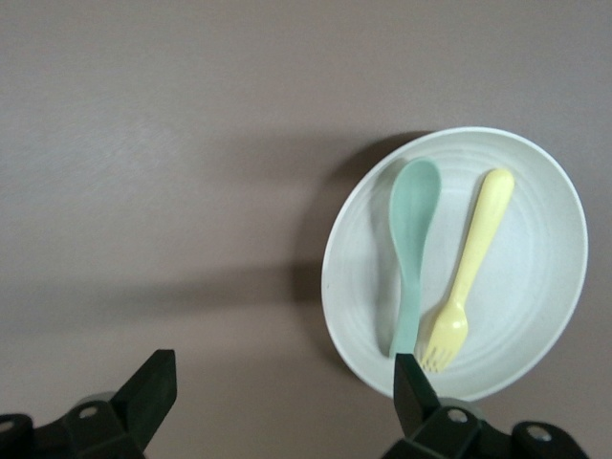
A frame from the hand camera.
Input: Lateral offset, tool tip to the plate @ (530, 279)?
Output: 18.5 cm right
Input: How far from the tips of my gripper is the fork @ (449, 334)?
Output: roughly 16.2 cm
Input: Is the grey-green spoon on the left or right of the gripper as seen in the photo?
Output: right
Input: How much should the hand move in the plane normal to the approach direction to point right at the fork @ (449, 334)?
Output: 11.6 cm right; 2.3 cm down
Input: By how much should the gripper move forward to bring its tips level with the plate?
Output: roughly 12.9 cm
